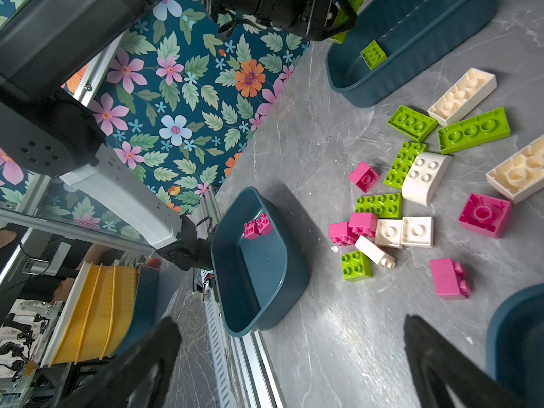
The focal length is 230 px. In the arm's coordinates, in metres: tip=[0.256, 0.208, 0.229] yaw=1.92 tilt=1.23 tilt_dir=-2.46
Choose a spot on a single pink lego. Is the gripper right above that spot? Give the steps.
Single pink lego: at (449, 279)
Where the gripper would land: (435, 353)
Offset right in the picture ≈ 0.040 m
Offset up in the picture ≈ 0.051 m
Picture right, in the arm's axes = (cos(yaw), sin(yaw)) = (cos(1.92), sin(1.92)) = (-0.342, 0.940)
Picture up, in the arm's axes = (-sin(yaw), cos(yaw)) = (-0.940, -0.342)
Move = offset right * picture right + offset up * picture up = 0.040 * (-0.342, 0.940) + 0.051 * (-0.940, -0.342) = (-0.062, 0.020) m
Goal = tip + move = (0.256, 0.208) + (-0.062, 0.020) = (0.194, 0.228) m
Distance to move = sqrt((-0.062)^2 + 0.020^2) = 0.065 m
Lined up (within 0.02 m)? 0.065 >= 0.02, so no
